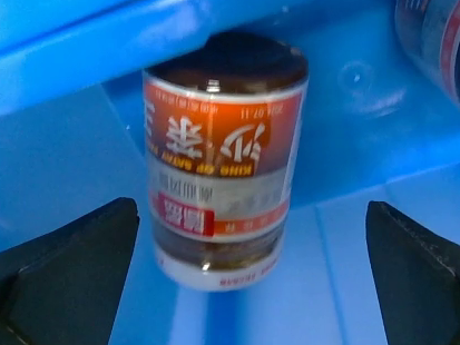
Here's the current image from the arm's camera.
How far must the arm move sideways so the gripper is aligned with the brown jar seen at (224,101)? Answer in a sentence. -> The left/right displacement of the brown jar seen at (224,101) relative to the tool tip is 0.3 inches left.
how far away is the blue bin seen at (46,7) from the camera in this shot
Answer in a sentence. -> The depth at the blue bin is 3.0 inches.
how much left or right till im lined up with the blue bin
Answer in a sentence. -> The off-center distance of the blue bin from the gripper centerline is 1.3 inches left.
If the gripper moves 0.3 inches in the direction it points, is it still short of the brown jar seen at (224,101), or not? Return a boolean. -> True
